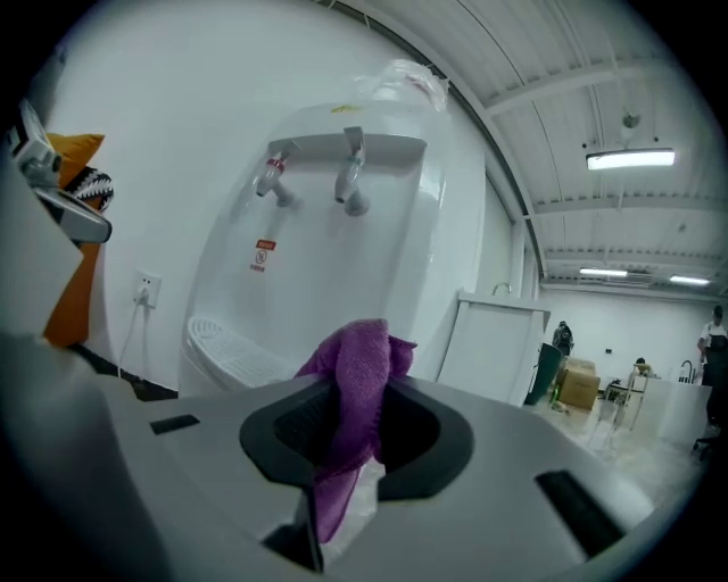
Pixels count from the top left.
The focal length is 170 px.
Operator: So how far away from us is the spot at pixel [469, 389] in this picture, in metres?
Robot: 0.796 metres.
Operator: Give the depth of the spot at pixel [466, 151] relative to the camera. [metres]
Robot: 1.110 metres.
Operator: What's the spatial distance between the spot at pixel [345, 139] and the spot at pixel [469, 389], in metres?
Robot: 1.156 metres.
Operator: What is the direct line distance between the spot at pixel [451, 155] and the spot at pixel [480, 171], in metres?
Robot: 0.577 metres.
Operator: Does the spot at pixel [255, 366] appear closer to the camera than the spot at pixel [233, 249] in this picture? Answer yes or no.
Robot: Yes.
